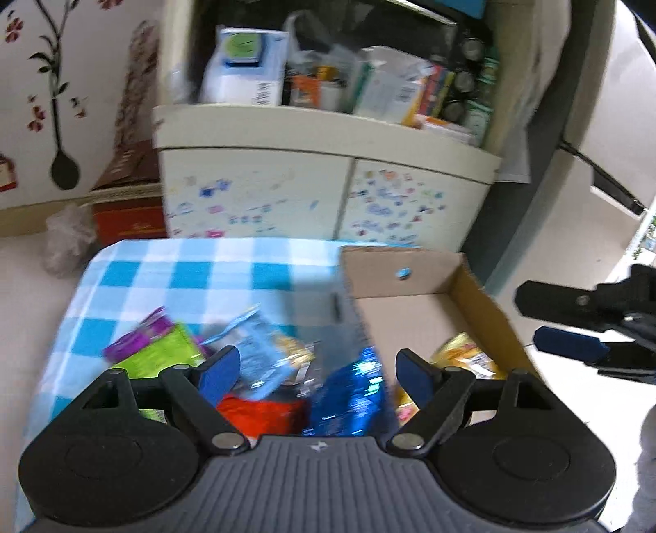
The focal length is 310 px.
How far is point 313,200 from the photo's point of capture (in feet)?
1.411

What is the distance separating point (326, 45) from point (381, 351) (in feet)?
1.429

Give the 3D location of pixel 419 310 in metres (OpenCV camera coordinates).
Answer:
(0.132, 0.038, 0.383)

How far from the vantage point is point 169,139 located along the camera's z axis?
0.321m

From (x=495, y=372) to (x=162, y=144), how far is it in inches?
19.41

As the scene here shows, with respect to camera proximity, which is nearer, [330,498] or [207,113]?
[330,498]

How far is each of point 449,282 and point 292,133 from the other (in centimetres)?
29.5

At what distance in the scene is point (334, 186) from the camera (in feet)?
1.374

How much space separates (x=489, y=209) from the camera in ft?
1.801

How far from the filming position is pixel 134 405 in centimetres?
6.6

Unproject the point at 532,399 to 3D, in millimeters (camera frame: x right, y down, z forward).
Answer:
(66, 36, 72)

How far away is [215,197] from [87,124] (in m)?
0.661

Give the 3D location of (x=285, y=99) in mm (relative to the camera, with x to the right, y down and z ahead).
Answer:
(-45, -243, 353)

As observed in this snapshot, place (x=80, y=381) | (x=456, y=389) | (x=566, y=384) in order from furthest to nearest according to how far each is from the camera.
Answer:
1. (x=566, y=384)
2. (x=80, y=381)
3. (x=456, y=389)

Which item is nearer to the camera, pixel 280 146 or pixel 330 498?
pixel 330 498

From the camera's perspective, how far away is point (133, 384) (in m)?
0.084

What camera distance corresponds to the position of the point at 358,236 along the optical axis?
1.604 feet

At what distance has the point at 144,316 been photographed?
0.316 meters

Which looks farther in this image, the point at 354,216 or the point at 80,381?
the point at 354,216

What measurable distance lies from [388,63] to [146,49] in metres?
0.642

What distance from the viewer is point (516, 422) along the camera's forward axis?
58 mm

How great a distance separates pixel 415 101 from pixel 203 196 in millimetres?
318

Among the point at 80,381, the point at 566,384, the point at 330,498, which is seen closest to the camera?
the point at 330,498
